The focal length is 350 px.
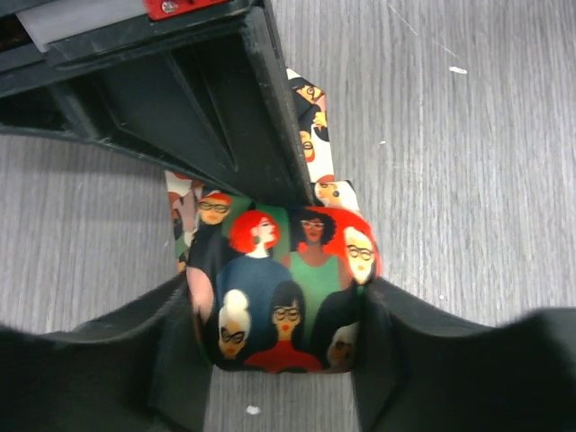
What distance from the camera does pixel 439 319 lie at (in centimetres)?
7.8

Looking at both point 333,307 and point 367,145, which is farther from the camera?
point 367,145

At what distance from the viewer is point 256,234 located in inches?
4.31

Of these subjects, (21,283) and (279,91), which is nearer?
(279,91)

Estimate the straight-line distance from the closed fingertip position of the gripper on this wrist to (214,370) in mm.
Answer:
56

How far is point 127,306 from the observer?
89 mm

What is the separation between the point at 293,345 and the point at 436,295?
86 millimetres

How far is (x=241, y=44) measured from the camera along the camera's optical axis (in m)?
0.093

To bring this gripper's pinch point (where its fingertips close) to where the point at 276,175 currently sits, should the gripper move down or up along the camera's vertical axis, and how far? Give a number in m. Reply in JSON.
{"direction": "up", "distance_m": 0.033}

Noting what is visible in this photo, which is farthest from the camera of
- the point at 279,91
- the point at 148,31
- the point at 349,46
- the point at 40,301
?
the point at 349,46

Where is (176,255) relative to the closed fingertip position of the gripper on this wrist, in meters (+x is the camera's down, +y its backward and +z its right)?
(-0.002, -0.008, -0.046)

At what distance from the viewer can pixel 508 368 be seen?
43 millimetres

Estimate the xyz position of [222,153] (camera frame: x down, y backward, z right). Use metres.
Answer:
(-0.022, -0.119, -0.022)

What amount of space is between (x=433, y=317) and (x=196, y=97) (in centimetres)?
8.5

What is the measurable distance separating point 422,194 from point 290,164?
76 millimetres

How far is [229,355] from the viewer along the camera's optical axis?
102 mm

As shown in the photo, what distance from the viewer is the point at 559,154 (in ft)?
0.554

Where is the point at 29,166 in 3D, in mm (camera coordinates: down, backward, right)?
(-24, -165, -122)

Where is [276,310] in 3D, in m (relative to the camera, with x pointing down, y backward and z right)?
(0.026, -0.101, -0.003)

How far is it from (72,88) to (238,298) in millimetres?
76

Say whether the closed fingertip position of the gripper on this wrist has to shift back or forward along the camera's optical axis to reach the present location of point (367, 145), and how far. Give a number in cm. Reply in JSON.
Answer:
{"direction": "forward", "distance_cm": 1.9}

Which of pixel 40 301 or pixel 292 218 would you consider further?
pixel 40 301

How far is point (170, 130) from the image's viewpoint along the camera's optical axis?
0.115 metres

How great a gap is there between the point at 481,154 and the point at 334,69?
0.270ft

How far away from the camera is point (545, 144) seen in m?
0.169

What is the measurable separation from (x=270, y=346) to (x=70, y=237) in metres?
0.115

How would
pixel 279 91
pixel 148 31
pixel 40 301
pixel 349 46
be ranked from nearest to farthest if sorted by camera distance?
pixel 148 31 < pixel 279 91 < pixel 40 301 < pixel 349 46
